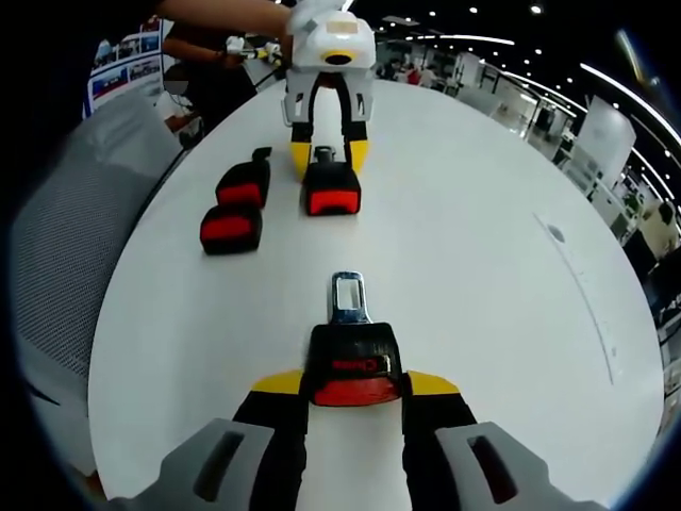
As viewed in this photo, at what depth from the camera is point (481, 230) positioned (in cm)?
22.4

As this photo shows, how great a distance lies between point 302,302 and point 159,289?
135 millimetres

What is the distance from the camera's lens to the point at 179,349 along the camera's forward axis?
4.80 inches

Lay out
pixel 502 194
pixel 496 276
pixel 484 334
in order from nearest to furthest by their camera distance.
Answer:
pixel 484 334 < pixel 496 276 < pixel 502 194

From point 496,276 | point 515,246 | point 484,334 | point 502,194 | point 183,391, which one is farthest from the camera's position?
point 502,194

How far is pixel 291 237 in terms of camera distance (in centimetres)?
19.2

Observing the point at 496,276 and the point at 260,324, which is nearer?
the point at 260,324

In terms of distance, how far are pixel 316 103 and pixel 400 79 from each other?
5888 mm

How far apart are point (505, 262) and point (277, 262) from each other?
226 millimetres

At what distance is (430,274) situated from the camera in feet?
0.59

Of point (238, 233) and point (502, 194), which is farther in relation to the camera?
point (502, 194)

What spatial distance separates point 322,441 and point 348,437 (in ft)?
0.05

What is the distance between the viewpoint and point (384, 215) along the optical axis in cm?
22.0

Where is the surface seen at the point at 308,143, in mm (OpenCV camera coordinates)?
(-42, -128, 211)

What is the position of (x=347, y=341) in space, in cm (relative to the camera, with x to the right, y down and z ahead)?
(0.0, 4.1, 11.6)

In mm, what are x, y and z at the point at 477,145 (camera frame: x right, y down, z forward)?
(315, -291, 430)

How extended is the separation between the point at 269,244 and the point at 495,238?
238 millimetres

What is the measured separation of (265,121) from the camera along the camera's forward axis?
394 millimetres

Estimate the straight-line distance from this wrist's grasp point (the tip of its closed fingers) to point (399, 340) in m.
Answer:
0.04

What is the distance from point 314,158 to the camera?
0.28 meters

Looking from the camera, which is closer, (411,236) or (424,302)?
(424,302)

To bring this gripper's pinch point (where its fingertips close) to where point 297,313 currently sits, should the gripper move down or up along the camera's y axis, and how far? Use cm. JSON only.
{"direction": "up", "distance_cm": 2.8}

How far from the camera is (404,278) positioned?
17.6 cm

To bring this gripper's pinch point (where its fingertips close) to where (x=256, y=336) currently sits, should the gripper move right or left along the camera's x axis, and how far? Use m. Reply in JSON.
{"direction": "left", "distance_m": 0.065}

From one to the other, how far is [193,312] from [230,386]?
0.215 ft

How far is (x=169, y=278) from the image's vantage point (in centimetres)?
15.5

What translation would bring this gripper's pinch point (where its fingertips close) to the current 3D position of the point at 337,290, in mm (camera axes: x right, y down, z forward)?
(-11, -44, 31)
